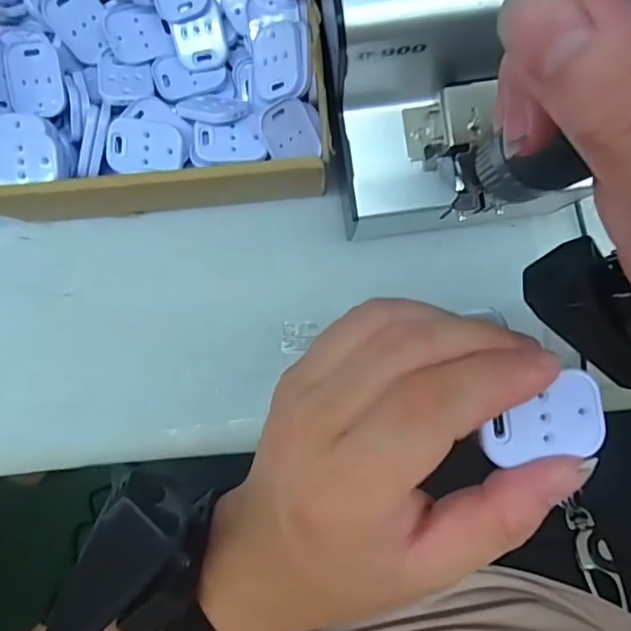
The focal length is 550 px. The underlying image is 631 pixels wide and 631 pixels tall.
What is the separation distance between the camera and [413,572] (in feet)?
0.588

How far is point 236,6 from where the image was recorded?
0.297 meters

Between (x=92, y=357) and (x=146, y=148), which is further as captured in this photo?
(x=92, y=357)

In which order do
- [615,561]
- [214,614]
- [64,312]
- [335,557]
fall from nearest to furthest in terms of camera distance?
[335,557], [214,614], [64,312], [615,561]

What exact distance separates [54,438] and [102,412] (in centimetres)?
3.0

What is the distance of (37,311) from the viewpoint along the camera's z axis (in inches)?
13.11

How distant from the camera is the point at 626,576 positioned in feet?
1.205

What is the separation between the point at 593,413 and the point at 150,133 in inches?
9.62

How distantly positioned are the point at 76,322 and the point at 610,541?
0.375 m

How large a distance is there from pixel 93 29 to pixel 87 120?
0.201 ft

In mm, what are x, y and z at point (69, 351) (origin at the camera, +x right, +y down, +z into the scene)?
(-146, 20, 333)

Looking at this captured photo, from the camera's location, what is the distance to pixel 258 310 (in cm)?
34.2

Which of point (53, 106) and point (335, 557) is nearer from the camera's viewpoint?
point (335, 557)

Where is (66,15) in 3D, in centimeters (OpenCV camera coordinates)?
(-13.7, -16.5, 29.8)

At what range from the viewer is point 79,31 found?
30.2cm

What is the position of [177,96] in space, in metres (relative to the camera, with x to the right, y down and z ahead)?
(-0.078, -0.125, 0.308)

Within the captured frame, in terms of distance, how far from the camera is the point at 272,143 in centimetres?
29.2

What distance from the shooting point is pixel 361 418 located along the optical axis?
0.541 ft

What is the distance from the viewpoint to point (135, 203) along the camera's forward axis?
317 millimetres

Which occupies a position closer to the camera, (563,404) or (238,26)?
(563,404)

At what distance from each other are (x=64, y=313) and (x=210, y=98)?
0.502ft

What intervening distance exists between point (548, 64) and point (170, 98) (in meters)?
0.250

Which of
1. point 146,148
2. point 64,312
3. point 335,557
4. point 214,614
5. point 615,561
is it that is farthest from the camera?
point 615,561
